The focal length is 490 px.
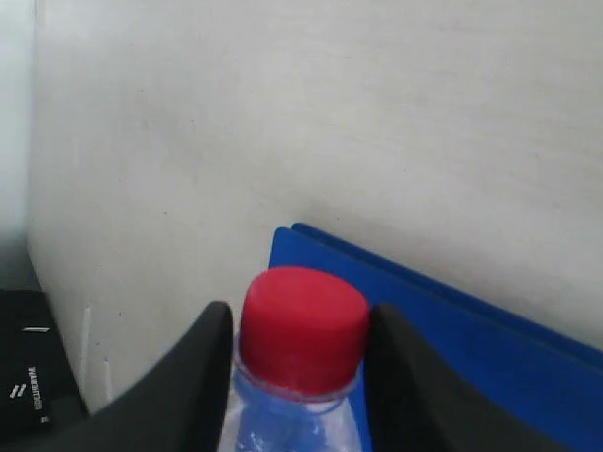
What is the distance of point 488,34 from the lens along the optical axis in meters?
0.139

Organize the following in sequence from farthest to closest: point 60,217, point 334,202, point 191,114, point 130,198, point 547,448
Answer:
1. point 60,217
2. point 130,198
3. point 191,114
4. point 334,202
5. point 547,448

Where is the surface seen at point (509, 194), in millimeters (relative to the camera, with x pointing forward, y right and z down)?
(136, 58, -9)

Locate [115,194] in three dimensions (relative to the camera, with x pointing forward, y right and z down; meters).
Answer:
(0.425, -0.161, -0.028)

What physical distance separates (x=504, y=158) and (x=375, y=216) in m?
0.053

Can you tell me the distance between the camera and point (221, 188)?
273 millimetres

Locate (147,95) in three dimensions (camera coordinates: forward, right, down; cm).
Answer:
(36.0, -11.4, -9.7)

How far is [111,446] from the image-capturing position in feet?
0.208

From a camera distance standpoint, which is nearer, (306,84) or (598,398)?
(598,398)

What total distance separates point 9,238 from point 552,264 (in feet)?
2.817

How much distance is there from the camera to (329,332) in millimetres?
101

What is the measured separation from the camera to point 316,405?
10.4 cm

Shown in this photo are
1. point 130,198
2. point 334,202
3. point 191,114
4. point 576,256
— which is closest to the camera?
point 576,256

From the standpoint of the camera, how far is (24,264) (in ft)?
2.712

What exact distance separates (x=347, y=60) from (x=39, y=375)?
51.6 centimetres

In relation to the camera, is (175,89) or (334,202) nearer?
(334,202)

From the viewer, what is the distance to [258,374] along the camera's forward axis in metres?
0.103

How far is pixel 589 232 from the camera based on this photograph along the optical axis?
119 millimetres

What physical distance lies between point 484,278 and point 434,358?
0.059 metres

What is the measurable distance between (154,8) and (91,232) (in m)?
0.239

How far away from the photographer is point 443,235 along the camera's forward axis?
15.4cm

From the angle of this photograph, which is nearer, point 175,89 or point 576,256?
point 576,256
